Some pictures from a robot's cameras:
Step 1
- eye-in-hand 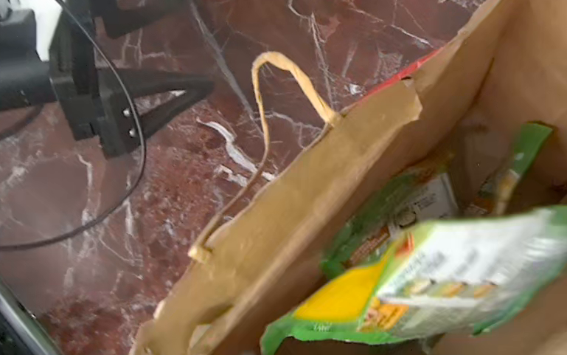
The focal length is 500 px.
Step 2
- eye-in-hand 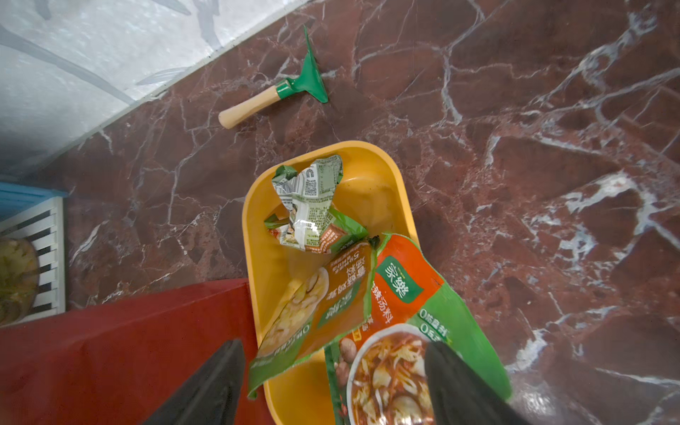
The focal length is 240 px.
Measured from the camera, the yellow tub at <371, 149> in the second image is 8 inches away.
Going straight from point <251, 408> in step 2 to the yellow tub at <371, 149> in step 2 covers 10 inches.
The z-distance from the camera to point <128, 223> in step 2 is 16 inches.
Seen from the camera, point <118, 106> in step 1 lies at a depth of 13 inches.
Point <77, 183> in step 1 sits 21 inches from the camera.
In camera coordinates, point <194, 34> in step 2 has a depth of 14 inches.
